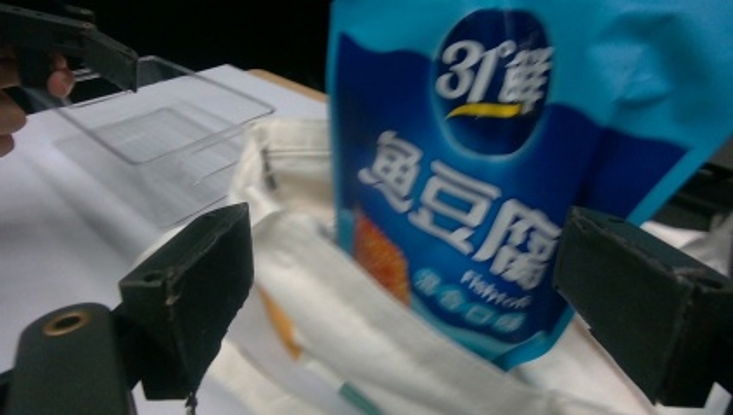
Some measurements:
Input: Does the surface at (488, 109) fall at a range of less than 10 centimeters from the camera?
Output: No.
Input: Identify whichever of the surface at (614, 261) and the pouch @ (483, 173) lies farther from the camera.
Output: pouch @ (483, 173)
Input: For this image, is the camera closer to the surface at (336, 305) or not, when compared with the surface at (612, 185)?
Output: No.
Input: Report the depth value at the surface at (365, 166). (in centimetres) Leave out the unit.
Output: 22.3
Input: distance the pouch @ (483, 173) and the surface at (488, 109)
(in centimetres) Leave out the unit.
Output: 2.9
